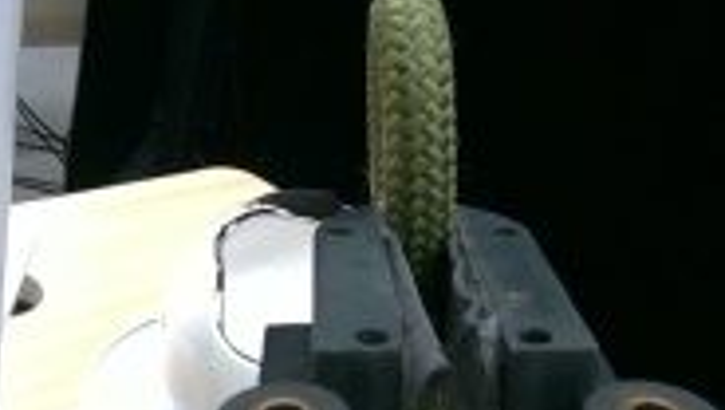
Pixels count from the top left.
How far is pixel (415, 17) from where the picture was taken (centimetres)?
I'd estimate 10.8 centimetres.
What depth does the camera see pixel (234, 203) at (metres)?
Somewhere near 0.605 metres.
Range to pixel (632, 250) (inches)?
The camera is 41.5 inches from pixel (632, 250).
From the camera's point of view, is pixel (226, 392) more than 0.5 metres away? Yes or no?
no
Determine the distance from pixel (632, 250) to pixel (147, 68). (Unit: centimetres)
Roughly 78.3 centimetres in a straight line.
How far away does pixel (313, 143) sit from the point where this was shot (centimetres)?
Approximately 132.3 centimetres.
